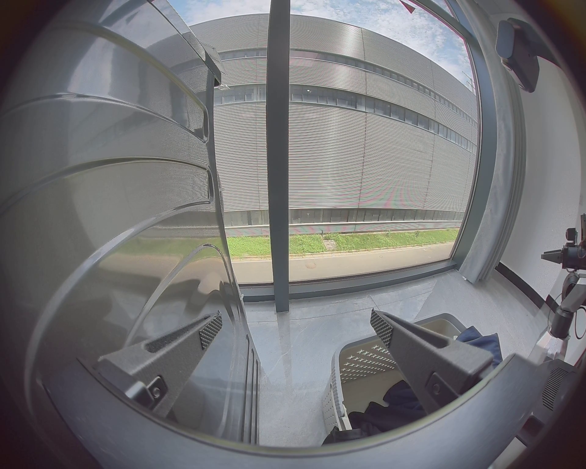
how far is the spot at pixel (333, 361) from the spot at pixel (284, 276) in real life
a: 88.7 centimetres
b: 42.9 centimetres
b

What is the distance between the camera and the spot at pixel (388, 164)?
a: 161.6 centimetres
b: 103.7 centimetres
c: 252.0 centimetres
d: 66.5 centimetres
d

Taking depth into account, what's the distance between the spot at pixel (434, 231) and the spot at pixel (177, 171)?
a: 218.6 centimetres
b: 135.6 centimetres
b

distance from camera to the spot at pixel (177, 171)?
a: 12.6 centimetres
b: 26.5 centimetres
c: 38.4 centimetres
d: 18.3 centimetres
a

